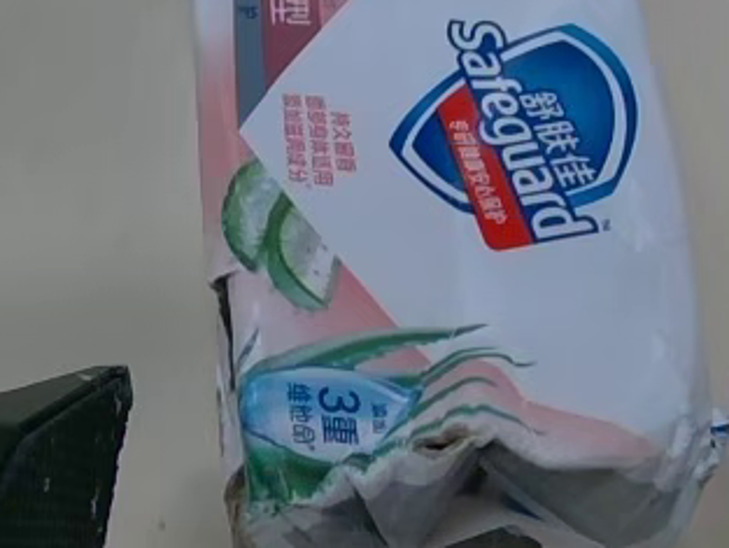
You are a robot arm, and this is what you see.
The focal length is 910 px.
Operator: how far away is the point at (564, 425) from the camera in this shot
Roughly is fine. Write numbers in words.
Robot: ninety-one millimetres
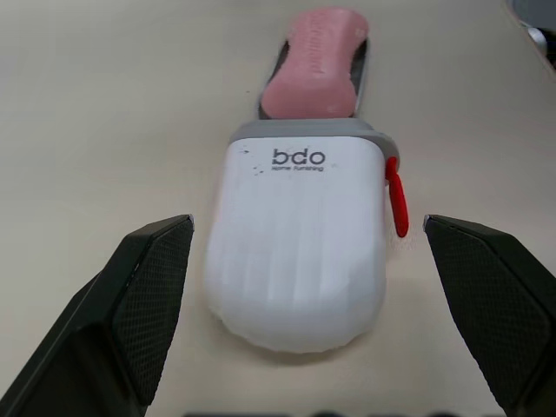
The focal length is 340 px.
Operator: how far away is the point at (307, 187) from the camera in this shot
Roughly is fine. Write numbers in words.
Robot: one hundred twenty millimetres
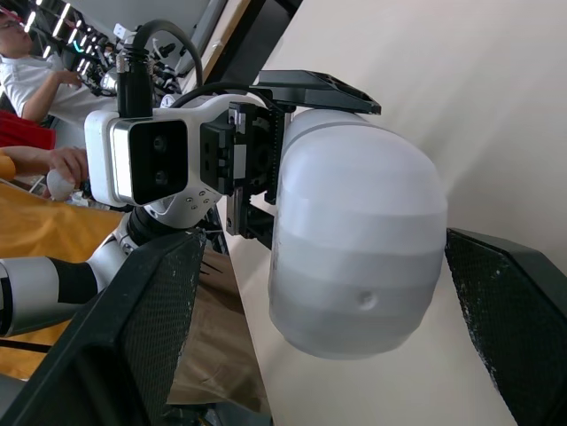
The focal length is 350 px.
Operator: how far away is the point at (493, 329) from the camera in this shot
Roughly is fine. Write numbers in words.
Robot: seventy-four millimetres
